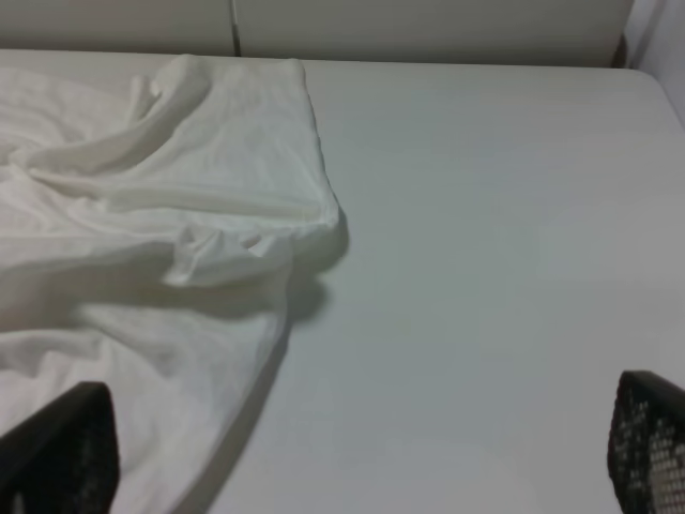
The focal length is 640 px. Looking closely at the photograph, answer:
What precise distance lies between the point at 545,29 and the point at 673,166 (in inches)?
8.14

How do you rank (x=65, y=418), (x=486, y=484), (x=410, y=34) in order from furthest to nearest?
(x=410, y=34) > (x=486, y=484) > (x=65, y=418)

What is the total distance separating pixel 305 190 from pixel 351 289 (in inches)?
4.28

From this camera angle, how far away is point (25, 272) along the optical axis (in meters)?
0.37

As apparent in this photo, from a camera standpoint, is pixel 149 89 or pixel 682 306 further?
pixel 149 89

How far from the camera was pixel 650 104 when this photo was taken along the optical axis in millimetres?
581

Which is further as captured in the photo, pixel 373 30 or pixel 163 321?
pixel 373 30

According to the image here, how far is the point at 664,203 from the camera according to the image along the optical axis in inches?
19.29

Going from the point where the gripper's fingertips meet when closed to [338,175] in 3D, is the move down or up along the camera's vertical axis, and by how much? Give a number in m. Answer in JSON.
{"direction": "up", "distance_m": 0.099}

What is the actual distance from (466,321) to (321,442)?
0.12 meters

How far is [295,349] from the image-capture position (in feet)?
1.27

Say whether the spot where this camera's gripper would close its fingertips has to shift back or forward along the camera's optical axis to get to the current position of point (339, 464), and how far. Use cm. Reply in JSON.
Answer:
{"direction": "forward", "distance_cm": 21.5}

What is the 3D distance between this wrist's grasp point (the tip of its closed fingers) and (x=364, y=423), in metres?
0.24

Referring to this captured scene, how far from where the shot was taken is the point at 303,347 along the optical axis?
0.39m

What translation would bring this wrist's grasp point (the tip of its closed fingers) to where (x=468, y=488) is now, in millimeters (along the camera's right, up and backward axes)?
(60, -84, -208)

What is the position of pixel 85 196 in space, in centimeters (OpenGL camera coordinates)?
(-18.9, 4.8, -48.1)

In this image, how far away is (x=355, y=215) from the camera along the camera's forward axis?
47.6cm

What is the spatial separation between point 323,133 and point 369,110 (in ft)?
0.17

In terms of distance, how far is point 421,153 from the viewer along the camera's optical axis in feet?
1.74

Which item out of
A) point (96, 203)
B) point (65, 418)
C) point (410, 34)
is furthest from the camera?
point (410, 34)

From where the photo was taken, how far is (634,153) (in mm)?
532

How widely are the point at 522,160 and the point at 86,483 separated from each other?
18.74 inches

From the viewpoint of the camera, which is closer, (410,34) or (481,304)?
(481,304)

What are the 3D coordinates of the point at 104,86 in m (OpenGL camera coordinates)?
(-0.215, 0.160, -0.594)

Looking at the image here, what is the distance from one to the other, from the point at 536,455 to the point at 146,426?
207 mm

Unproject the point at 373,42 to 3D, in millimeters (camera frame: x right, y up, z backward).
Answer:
(33, 222, -657)

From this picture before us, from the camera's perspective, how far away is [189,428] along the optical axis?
1.125 feet
